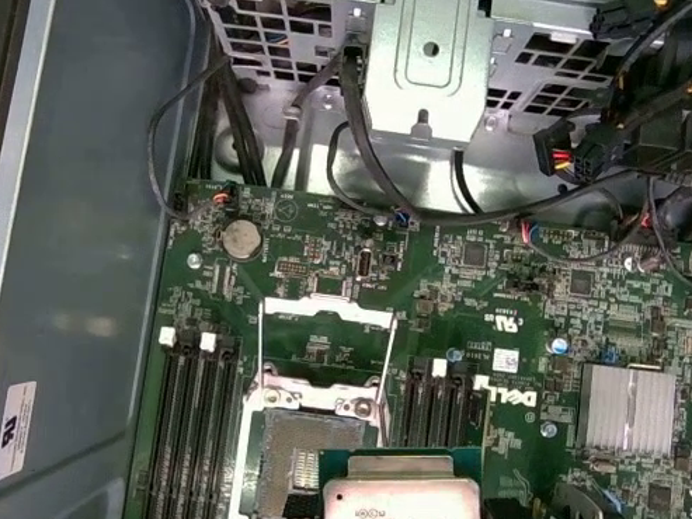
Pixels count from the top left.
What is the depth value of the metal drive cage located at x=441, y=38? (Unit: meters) 0.222 m
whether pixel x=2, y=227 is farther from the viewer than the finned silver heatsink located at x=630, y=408 No
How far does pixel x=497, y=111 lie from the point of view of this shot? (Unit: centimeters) 31.1 cm
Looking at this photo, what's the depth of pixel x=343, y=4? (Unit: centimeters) 23.1 cm
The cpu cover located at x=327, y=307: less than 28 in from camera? Yes
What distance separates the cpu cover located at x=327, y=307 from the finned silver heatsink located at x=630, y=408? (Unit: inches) 6.4 in
